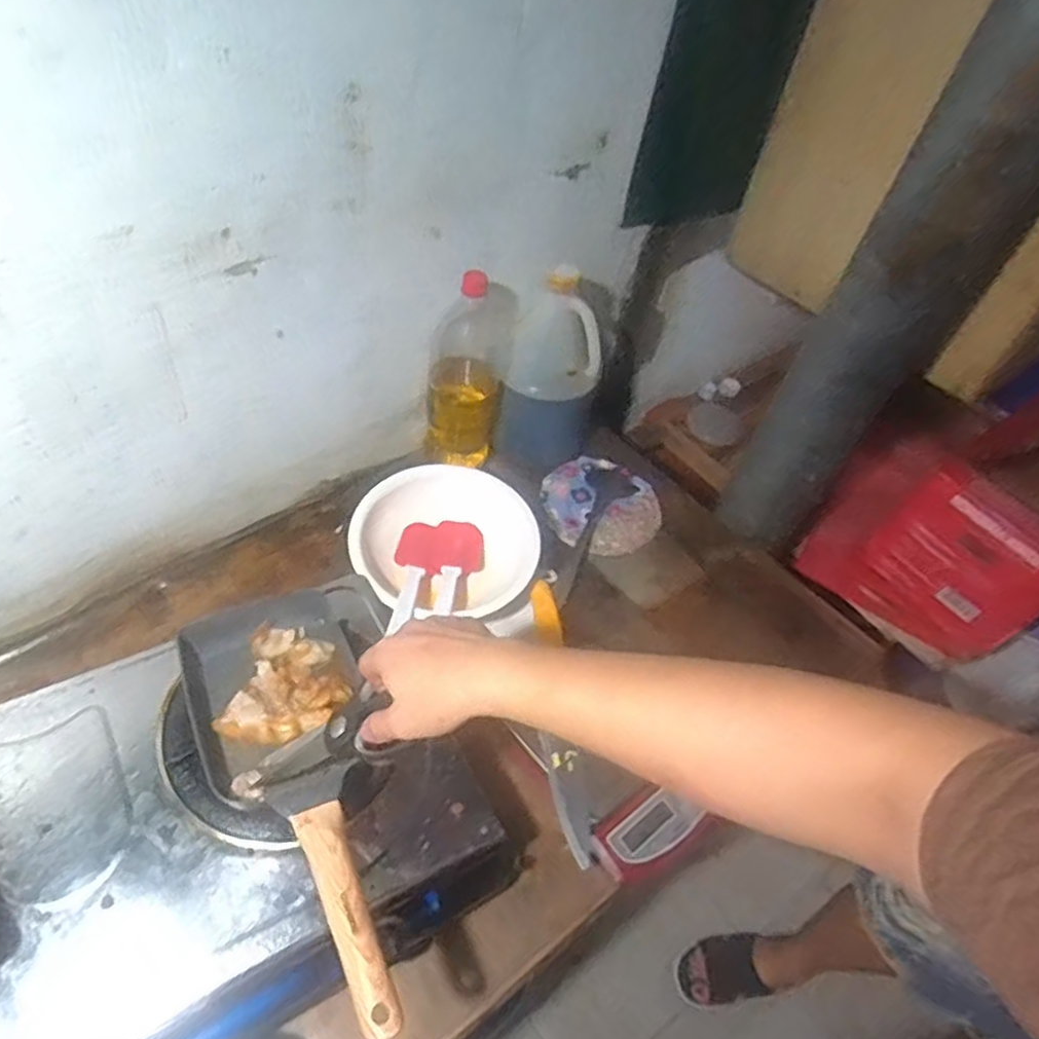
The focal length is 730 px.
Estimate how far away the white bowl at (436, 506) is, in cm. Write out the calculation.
Edge pixels: (346, 542), (542, 542)
True span: about 24.3 cm
Apparent span = 542 - 346 = 196 px
Distance from the camera = focal length * true span / apparent span = 730 * 24.3 / 196 = 90.5 cm
